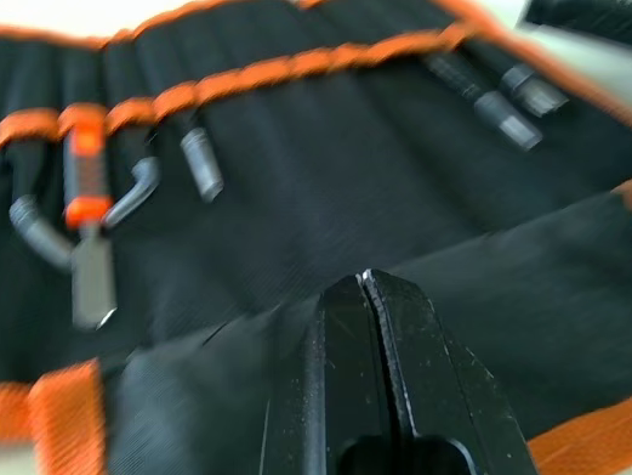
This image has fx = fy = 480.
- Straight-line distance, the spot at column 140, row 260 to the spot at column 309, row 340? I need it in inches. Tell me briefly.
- It's about 2.5 inches.
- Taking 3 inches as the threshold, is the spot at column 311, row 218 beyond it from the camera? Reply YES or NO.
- YES
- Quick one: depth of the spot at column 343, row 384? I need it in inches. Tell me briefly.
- 2.5 inches from the camera.
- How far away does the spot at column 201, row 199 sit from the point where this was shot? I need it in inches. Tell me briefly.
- About 5.2 inches.
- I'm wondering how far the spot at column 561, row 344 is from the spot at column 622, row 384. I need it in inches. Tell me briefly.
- Best guess: 0.5 inches.
